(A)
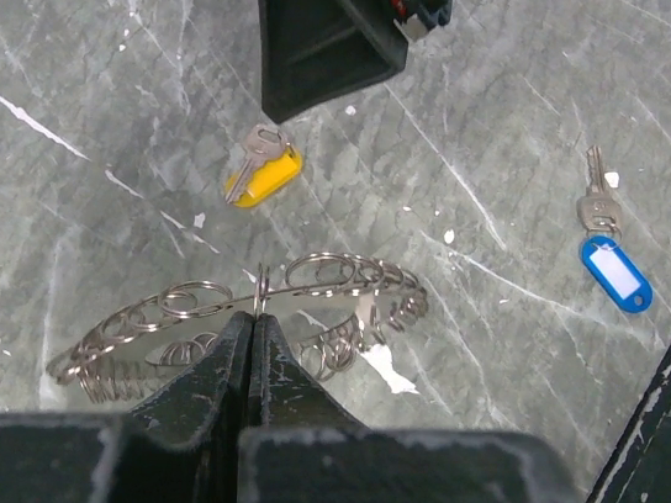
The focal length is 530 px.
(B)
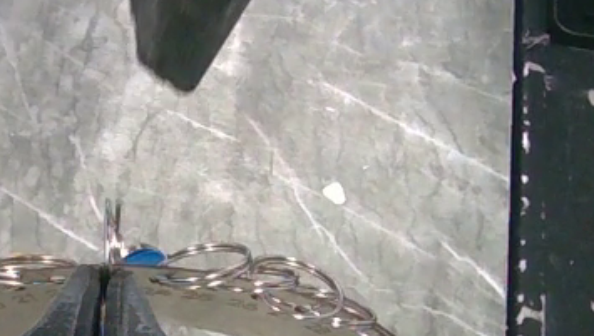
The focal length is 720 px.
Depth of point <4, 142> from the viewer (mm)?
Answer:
316
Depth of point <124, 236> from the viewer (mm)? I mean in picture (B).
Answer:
301
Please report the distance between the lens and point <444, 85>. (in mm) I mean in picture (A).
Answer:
335
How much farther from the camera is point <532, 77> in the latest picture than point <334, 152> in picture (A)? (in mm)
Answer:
49
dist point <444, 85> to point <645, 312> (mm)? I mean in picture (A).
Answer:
174
